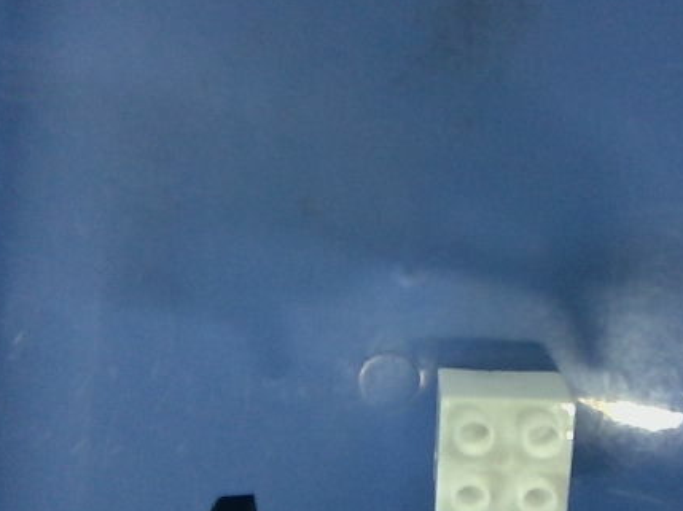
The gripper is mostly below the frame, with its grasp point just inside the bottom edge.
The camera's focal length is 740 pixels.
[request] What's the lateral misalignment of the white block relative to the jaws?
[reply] Right by 0.5 cm.
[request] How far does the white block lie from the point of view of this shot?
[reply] Roughly 17.3 cm.
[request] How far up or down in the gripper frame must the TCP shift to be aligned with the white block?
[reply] Up by 0.7 cm.
